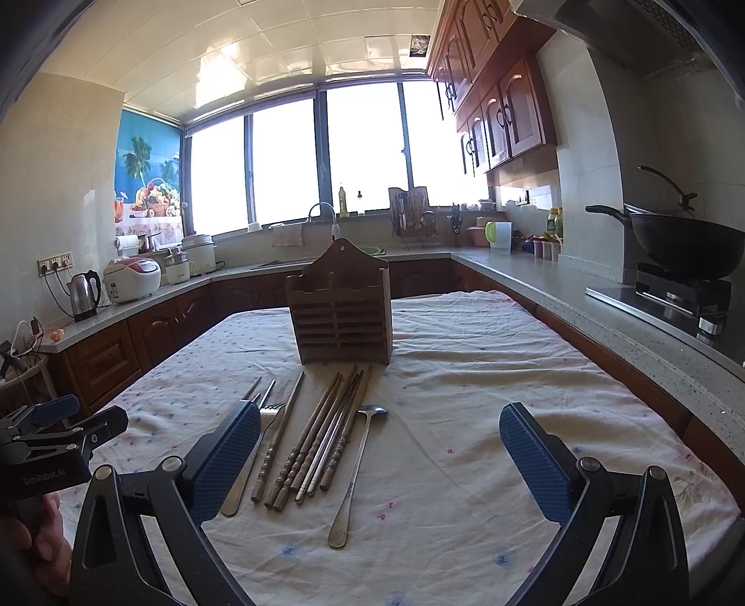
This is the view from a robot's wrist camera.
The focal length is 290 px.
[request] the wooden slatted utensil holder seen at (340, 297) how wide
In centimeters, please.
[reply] 15.1 cm wide.
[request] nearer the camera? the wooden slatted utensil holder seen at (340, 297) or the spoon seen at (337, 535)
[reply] The spoon is closer.
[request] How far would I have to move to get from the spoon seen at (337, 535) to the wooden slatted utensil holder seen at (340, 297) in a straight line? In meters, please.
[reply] It comes to 0.304 m.
